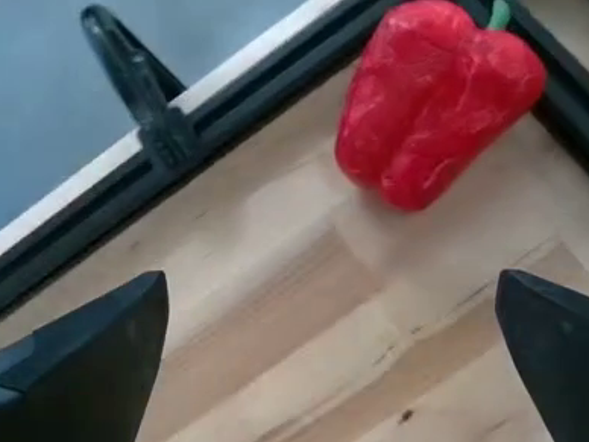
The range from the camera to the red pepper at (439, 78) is 173 mm.
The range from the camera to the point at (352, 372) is 217 mm.
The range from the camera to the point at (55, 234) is 255 mm.
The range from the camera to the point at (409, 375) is 212 mm.
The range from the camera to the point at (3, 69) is 1312 mm.
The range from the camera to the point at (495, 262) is 212 mm.
